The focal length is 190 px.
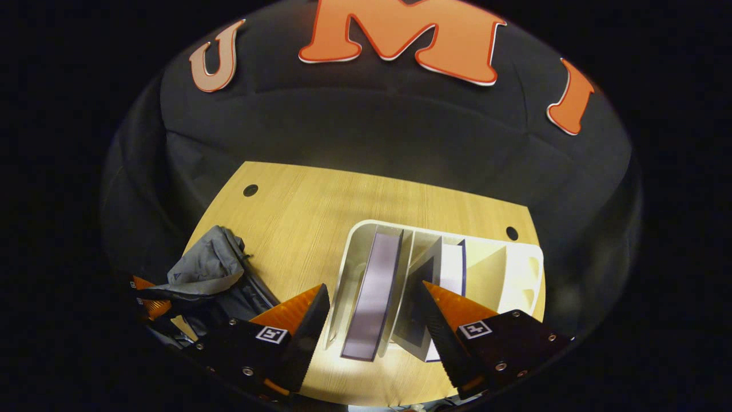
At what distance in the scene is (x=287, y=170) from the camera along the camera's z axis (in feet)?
1.928

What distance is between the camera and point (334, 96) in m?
0.314

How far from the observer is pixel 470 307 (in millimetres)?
91

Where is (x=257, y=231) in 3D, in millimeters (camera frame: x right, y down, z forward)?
(-302, 64, 437)

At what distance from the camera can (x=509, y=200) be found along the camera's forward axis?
1.681 ft

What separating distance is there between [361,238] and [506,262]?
23.9cm

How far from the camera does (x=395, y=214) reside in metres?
0.481

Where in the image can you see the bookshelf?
(529, 269)

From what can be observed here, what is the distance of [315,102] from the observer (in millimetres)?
333

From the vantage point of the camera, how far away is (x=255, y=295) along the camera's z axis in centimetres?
30.6

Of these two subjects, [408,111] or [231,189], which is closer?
[408,111]

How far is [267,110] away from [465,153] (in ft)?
1.707

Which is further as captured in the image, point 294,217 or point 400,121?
point 294,217

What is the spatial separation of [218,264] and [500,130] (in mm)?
741

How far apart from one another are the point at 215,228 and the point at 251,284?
22.4cm

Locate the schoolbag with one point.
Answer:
[209,269]

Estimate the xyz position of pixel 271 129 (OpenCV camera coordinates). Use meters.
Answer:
(-0.271, -0.260, 0.419)

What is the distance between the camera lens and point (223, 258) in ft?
1.079
